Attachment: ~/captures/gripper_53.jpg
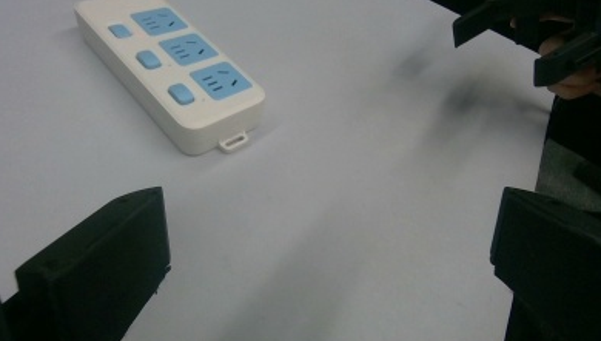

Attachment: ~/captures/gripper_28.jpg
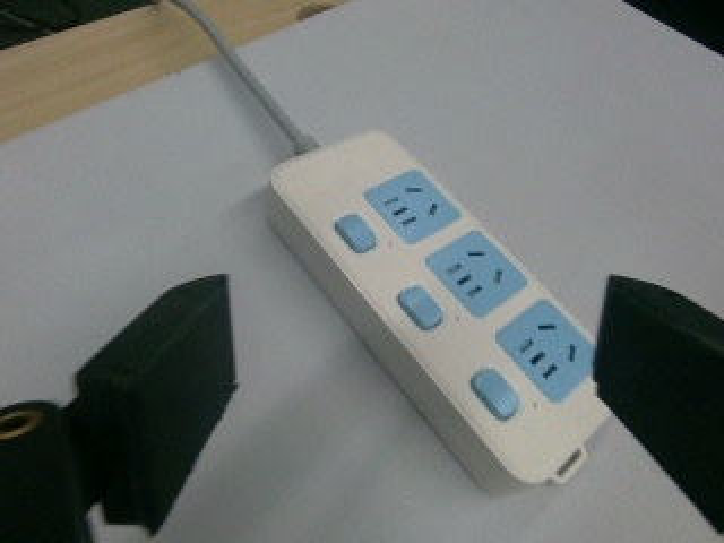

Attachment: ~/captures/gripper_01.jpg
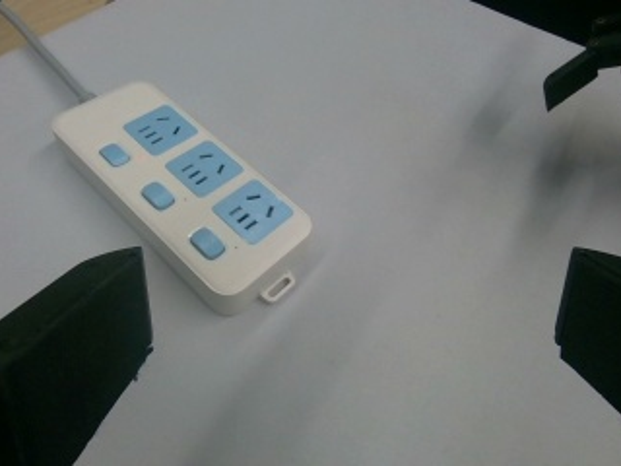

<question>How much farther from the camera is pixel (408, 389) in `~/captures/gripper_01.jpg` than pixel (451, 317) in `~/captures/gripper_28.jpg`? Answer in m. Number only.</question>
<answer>0.032</answer>
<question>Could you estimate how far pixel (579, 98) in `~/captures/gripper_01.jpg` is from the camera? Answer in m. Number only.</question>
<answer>0.400</answer>
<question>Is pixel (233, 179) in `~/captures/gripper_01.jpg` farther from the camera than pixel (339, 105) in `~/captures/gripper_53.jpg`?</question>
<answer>no</answer>
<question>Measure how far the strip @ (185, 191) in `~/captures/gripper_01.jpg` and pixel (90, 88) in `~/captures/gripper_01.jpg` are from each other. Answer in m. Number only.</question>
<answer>0.148</answer>
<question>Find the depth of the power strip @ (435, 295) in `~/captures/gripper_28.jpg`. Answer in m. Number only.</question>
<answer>0.196</answer>
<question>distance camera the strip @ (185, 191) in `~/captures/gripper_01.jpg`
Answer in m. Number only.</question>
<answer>0.238</answer>
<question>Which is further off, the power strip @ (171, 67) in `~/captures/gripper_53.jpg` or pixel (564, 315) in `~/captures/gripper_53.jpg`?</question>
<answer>power strip @ (171, 67) in `~/captures/gripper_53.jpg`</answer>
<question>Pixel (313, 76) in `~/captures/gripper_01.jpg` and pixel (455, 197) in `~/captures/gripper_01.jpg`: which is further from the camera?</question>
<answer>pixel (313, 76) in `~/captures/gripper_01.jpg`</answer>
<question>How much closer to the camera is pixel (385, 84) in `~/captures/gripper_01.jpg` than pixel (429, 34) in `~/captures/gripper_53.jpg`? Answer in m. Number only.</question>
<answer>0.068</answer>
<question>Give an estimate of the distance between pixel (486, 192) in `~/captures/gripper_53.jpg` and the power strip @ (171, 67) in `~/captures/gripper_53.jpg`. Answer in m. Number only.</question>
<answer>0.269</answer>
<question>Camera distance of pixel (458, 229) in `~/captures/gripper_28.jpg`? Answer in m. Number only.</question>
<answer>0.217</answer>
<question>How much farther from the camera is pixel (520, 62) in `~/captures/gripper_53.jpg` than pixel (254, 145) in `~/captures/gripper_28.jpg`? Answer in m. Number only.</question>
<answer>0.186</answer>
